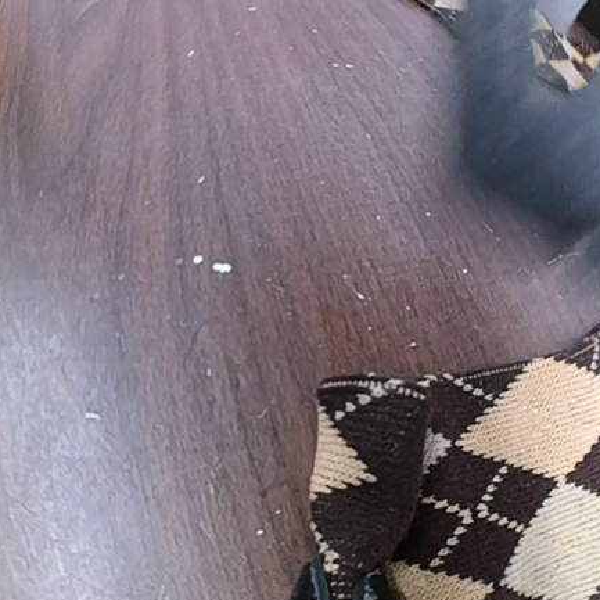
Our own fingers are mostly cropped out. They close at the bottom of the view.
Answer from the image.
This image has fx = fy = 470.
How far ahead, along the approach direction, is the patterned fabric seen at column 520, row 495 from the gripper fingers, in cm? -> 2.2 centimeters
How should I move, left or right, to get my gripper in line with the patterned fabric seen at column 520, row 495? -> right
